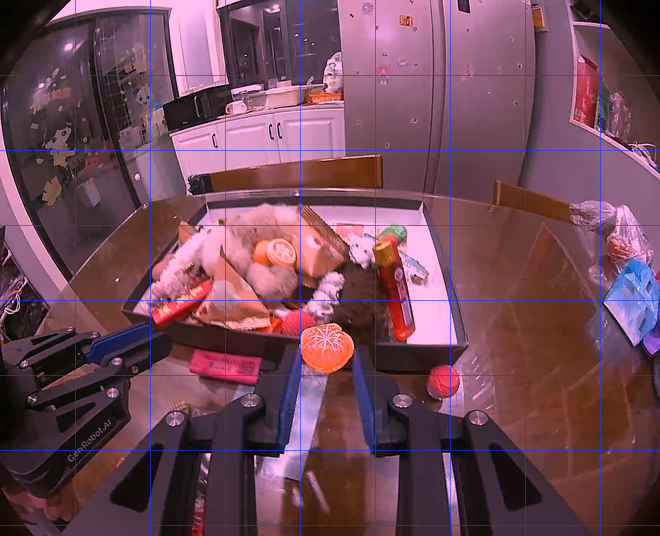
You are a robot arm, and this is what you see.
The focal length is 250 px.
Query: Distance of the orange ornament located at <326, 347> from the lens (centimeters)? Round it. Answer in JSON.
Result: {"result_cm": 12}
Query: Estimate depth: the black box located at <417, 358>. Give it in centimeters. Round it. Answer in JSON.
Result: {"result_cm": 17}
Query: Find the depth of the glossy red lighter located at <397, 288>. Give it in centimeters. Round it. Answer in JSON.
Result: {"result_cm": 17}
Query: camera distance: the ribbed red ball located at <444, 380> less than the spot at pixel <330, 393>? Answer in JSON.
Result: {"result": true}
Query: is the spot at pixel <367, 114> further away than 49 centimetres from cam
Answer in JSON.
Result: {"result": true}
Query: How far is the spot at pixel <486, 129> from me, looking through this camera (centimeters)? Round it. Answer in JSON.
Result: {"result_cm": 81}
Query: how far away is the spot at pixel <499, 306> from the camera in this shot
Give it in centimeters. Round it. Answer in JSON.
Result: {"result_cm": 22}
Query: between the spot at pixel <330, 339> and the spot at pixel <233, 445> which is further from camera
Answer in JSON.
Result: {"result": "spot at pixel <330, 339>"}
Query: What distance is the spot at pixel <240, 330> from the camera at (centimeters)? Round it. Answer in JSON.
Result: {"result_cm": 17}
